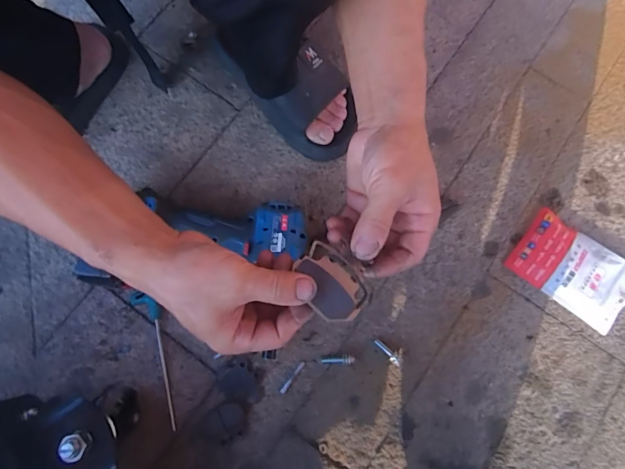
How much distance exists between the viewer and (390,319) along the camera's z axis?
50.0cm

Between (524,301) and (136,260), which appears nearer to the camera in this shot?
(136,260)

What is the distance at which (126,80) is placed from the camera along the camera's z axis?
0.57 m

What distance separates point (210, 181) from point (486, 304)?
15.57 inches

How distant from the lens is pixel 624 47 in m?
0.59

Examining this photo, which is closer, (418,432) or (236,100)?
(418,432)

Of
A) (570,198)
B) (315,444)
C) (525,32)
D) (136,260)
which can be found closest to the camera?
(136,260)

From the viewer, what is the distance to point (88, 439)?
37.9cm

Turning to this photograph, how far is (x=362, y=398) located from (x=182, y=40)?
21.59 inches

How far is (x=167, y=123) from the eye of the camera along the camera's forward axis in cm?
56.3

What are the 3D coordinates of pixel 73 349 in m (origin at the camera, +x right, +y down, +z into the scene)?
(-0.291, 0.140, 0.488)

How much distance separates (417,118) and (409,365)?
1.021ft

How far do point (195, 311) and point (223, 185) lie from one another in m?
0.31

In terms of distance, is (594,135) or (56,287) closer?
(56,287)

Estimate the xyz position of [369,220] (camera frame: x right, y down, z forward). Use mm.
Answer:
(42, -10, 293)

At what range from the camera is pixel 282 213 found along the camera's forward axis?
466 millimetres

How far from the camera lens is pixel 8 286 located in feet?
1.65

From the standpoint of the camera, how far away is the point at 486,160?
54.9 centimetres

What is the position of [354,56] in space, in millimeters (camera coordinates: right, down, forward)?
(35, -146, 329)

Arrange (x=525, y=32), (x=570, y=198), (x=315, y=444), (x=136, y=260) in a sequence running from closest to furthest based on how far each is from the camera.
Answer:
(x=136, y=260) → (x=315, y=444) → (x=570, y=198) → (x=525, y=32)

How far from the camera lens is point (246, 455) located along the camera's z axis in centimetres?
46.2

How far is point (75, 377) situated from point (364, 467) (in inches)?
14.05

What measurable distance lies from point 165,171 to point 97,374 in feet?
0.88
